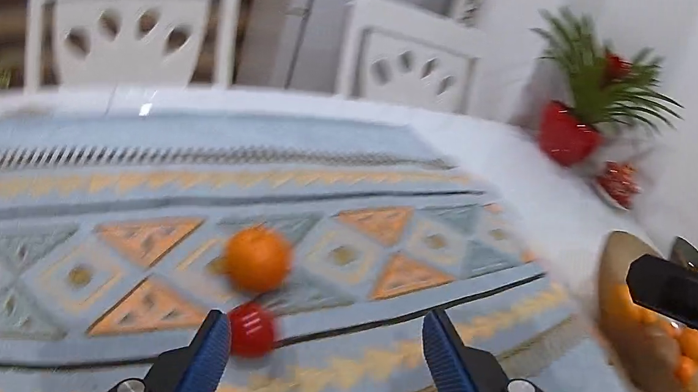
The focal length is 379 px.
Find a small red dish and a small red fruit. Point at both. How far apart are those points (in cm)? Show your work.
Small red dish: pixel (618, 186), depth ≈ 62.5 cm
Small red fruit: pixel (253, 330), depth ≈ 20.5 cm
Offset across the image ≈ 68.1 cm
Depth offset = 62.5 − 20.5 = 42.0 cm
Total distance = √(offset across the image² + depth offset²) = √(68.1² + 42.0²) = 80.0 cm
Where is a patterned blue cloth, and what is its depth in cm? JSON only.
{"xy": [92, 222], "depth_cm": 24.9}
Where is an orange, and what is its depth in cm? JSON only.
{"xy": [259, 259], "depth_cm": 24.0}
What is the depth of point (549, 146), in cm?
72.3
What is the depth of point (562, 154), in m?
0.707
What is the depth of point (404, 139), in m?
0.526
